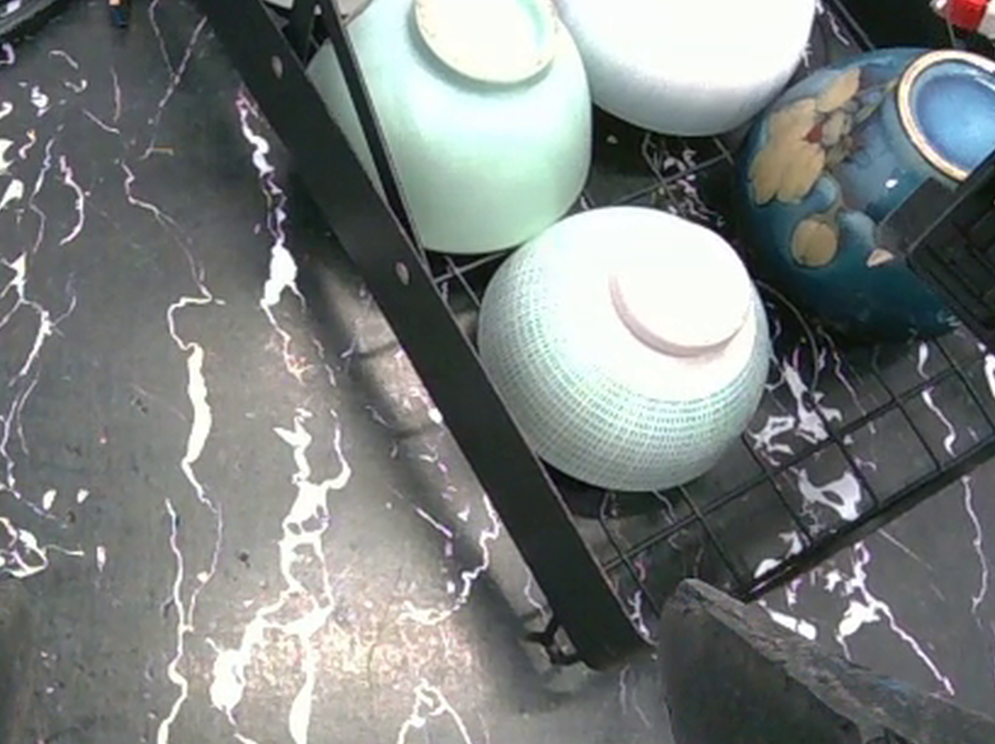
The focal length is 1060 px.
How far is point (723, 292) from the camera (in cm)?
36.2
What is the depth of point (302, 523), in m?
0.394
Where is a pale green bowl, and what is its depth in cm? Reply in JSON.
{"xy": [468, 59], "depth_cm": 37.5}
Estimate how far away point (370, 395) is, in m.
0.415
